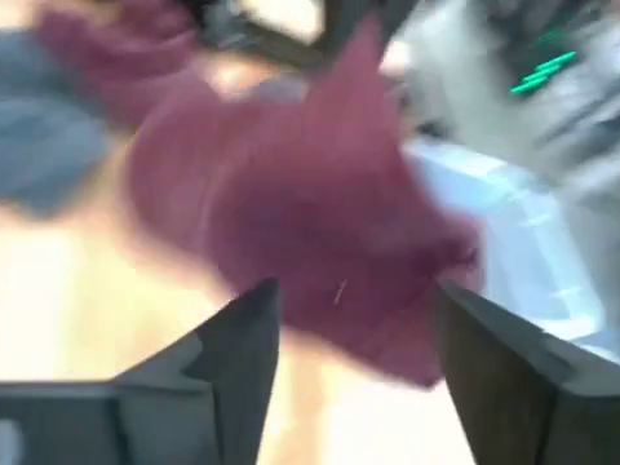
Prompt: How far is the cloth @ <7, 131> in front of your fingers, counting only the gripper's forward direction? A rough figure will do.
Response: 26 centimetres

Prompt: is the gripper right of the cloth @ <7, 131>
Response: yes

